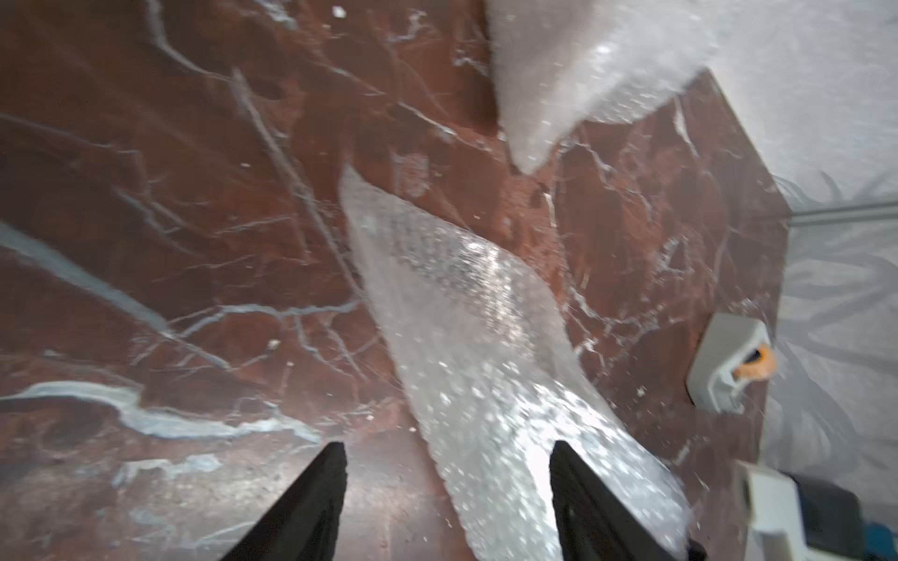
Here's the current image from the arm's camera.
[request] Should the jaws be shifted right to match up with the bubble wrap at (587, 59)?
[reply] yep
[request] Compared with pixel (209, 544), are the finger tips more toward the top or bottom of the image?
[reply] top
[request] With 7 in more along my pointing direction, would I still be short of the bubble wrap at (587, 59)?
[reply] nope
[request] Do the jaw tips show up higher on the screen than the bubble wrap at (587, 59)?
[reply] nope
